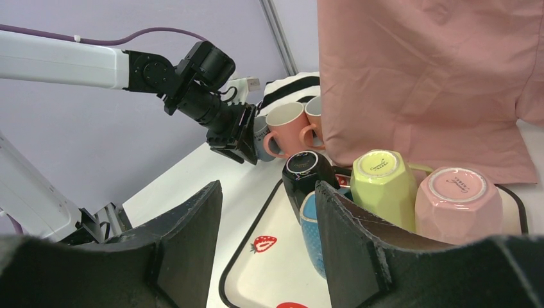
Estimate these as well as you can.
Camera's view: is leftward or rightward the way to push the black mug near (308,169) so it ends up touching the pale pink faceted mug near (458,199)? rightward
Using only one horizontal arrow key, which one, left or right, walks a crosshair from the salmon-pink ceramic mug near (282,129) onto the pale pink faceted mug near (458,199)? right
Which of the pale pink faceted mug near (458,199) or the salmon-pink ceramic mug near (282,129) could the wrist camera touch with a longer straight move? the salmon-pink ceramic mug
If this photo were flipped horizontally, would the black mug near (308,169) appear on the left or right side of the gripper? left
